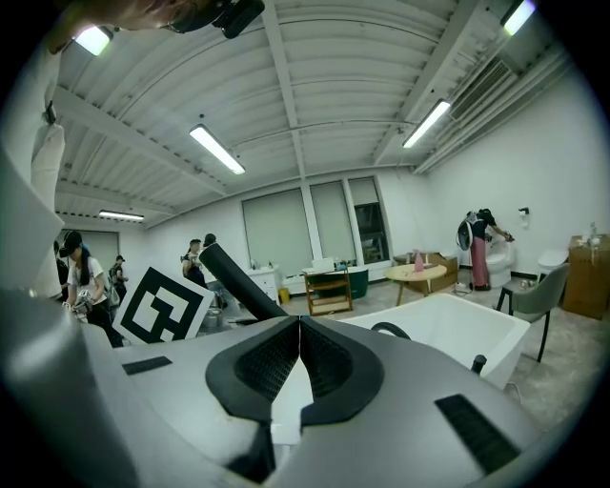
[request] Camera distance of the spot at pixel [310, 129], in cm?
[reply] 187.1
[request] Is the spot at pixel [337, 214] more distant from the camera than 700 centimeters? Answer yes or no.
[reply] no
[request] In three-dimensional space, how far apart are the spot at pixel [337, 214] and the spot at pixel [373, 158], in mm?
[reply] 1547
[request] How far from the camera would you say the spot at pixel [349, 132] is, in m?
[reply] 2.036
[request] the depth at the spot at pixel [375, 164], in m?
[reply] 2.806
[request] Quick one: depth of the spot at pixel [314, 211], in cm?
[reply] 321.5
